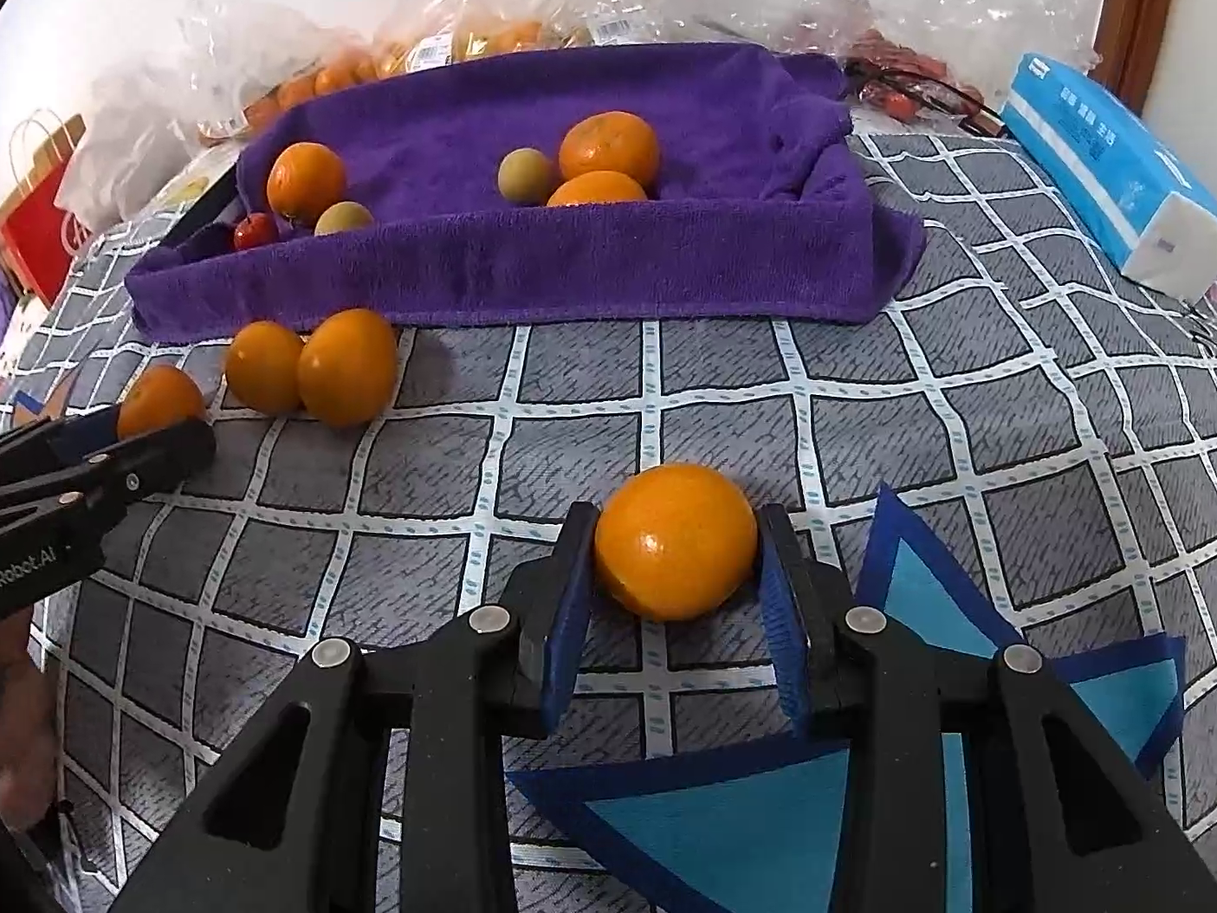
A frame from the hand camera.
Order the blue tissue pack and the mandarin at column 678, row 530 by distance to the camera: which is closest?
The mandarin
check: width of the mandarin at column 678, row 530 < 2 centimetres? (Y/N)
N
